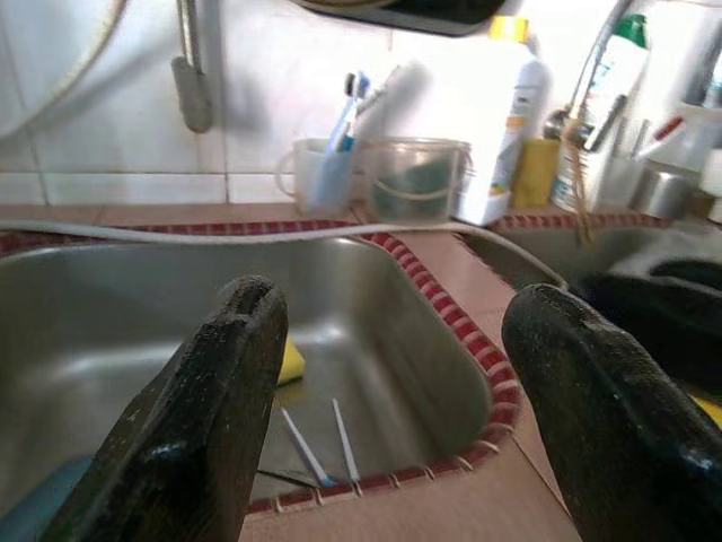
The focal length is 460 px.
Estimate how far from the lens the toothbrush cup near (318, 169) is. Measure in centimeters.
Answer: About 50.2 cm.
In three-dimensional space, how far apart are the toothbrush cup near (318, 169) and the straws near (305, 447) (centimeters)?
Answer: About 29.0 cm.
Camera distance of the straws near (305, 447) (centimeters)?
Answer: About 43.2 cm.
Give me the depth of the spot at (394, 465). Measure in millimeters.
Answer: About 419 mm.
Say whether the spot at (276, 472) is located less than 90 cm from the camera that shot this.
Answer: Yes.
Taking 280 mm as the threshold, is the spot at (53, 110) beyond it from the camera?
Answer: Yes.
